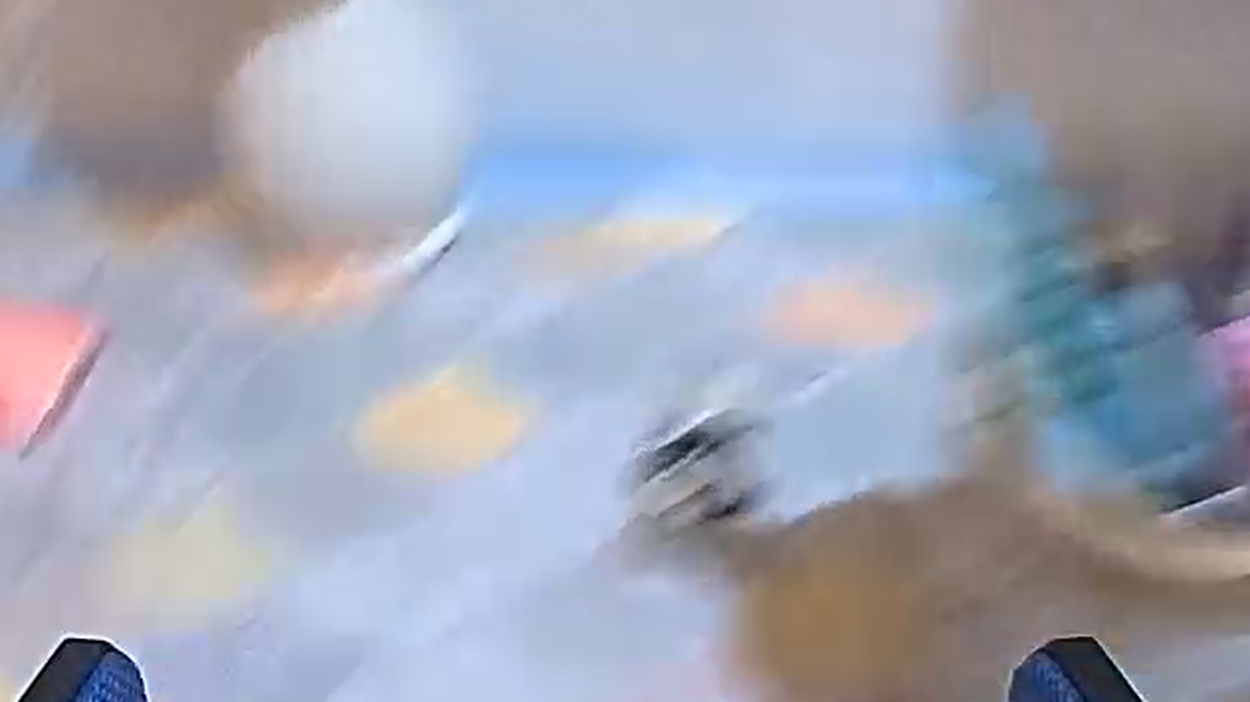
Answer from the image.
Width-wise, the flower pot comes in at 9.2 cm.
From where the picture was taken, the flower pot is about 41.0 cm away.
